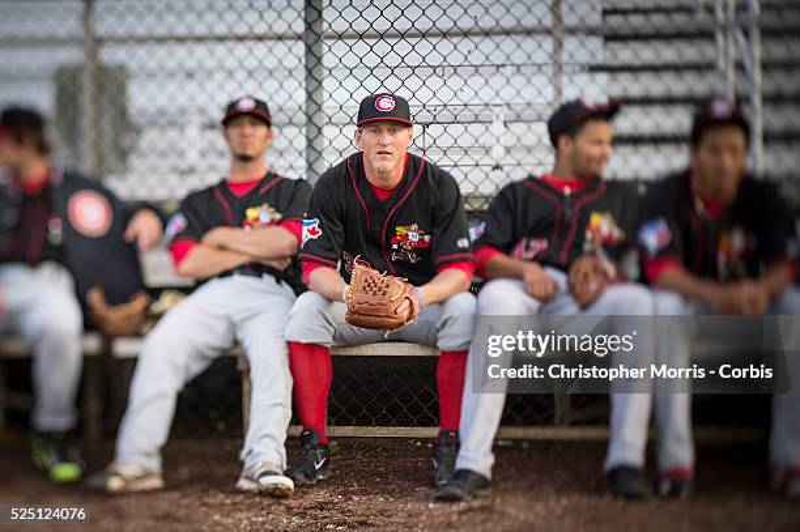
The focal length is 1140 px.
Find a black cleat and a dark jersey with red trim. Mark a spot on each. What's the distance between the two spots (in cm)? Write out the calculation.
Black cleat: at (310, 459), depth: about 364.9 cm
Dark jersey with red trim: at (387, 222), depth: about 347.9 cm
Gap in the image plane: about 79.4 cm
Depth gap = 364.9 - 347.9 = 17.0 cm
Distance = sqrt(gap in the image plane^2 + depth gap^2) = sqrt(79.4^2 + 17.0^2) = 81.2 cm
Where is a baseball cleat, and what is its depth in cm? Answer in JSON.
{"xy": [124, 480], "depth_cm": 359.9}
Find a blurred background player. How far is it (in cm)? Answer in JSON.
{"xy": [543, 279], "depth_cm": 337.8}
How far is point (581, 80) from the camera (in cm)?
322.2
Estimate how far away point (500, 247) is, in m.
3.466
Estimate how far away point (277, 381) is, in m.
3.462
